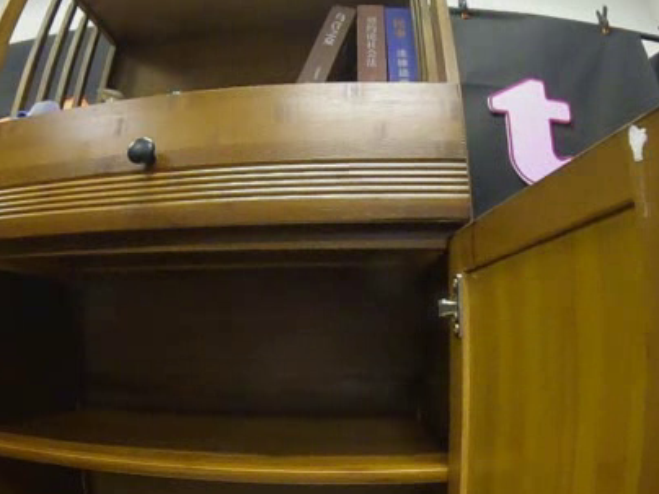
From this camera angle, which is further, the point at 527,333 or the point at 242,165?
the point at 242,165

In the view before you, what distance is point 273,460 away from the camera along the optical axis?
42.9cm

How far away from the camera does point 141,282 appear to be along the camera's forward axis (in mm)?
756

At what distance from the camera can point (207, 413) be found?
0.715m

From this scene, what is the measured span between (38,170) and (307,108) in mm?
225

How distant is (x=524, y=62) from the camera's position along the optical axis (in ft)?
3.495

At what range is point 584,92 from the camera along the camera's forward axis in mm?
1057

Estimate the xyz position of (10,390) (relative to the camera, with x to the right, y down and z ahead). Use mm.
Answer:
(-394, 187, 532)

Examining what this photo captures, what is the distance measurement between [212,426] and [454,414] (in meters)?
0.358

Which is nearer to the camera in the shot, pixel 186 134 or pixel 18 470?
pixel 186 134

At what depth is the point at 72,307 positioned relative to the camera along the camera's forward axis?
2.370 ft

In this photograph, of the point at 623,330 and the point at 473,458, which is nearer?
the point at 623,330

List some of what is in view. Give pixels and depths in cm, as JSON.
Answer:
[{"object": "shoe cabinet", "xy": [206, 163], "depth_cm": 37.6}]

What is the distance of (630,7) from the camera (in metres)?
1.782

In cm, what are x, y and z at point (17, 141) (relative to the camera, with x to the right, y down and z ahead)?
(-26.7, -11.1, 38.5)

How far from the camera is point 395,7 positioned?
0.796m

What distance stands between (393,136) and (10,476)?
24.03 inches

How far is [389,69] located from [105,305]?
57.4cm
